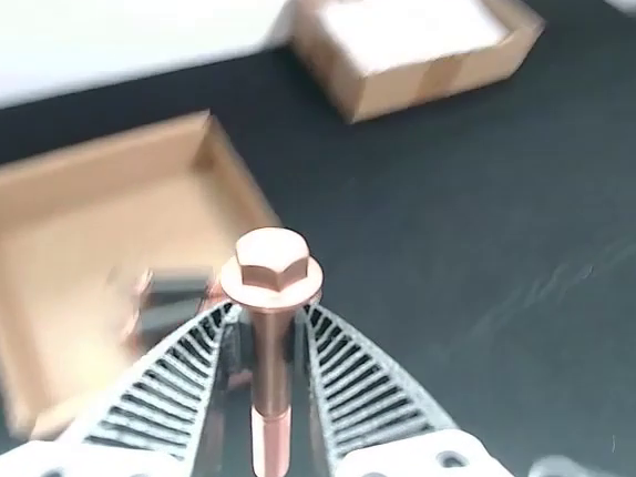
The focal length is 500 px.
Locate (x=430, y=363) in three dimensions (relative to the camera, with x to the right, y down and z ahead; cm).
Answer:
(6.8, 7.5, 30.2)

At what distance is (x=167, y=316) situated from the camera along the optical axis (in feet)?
0.978

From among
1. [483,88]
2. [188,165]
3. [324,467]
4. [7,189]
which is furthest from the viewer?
[483,88]

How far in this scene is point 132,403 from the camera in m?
0.089

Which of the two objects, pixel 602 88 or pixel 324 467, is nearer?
pixel 324 467

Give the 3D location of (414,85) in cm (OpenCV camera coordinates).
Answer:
(7.9, -12.5, 40.8)

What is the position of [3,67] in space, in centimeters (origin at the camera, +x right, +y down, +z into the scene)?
(-22.7, -12.4, 36.0)

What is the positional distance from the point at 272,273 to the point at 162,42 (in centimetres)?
37.5

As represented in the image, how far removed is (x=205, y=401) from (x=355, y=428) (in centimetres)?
2.7

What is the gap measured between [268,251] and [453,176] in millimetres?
310

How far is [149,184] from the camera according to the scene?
345 millimetres

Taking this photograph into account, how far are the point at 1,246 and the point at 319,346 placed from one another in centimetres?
28.4

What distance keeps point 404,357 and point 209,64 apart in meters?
0.287

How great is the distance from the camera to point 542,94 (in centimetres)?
46.3

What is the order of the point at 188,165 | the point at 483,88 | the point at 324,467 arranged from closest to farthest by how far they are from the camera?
the point at 324,467 < the point at 188,165 < the point at 483,88

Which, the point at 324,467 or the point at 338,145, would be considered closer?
the point at 324,467

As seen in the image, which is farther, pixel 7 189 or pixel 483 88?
pixel 483 88

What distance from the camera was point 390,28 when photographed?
419 mm

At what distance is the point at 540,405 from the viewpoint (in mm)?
294

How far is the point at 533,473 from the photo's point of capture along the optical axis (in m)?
0.274

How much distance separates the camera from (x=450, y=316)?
320 mm

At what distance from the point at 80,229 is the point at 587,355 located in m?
0.331

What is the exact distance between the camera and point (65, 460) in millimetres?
73
